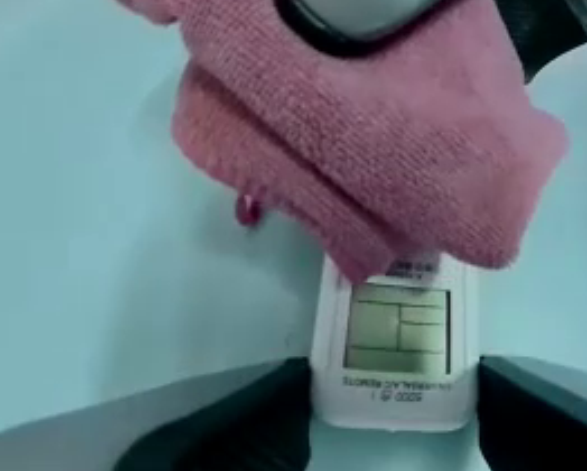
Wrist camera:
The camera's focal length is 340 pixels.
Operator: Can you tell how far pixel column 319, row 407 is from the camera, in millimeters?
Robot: 73 millimeters.
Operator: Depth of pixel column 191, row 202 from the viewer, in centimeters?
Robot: That's 14.1 centimeters.
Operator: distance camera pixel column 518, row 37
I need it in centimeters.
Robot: Close to 10.2 centimeters.
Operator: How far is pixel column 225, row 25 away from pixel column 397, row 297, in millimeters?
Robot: roughly 71 millimeters
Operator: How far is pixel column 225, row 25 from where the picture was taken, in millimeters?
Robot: Looks like 66 millimeters.
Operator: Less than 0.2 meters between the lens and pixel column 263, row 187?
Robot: yes
